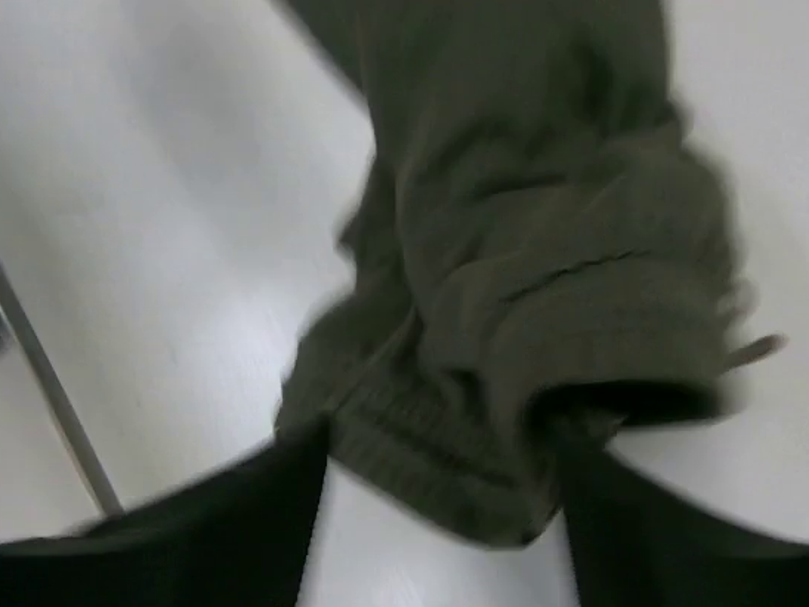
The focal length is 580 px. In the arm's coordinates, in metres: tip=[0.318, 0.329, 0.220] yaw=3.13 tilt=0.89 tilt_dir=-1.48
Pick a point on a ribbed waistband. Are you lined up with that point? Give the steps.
Ribbed waistband: at (466, 456)
Spot straight below the gripper: (498, 386)
Error right in the picture ≈ -0.009 m
Error up in the picture ≈ -0.027 m
Picture right, in the arm's axes = (cos(yaw), sin(yaw)) = (cos(3.13), sin(3.13)) = (-1.000, 0.012)
Picture up, in the arm's axes = (-sin(yaw), cos(yaw)) = (-0.012, -1.000)
Move = error right · picture right + error up · picture up = -0.009 · (-1.000, 0.012) + (-0.027) · (-0.012, -1.000) = (0.009, 0.027) m
Target = tip + move = (0.318, 0.329) + (0.009, 0.027) = (0.327, 0.356) m
Distance to move = √(0.009² + 0.027²) = 0.028 m
Lined up (within 0.02 m)? 0.028 ≥ 0.02, so no
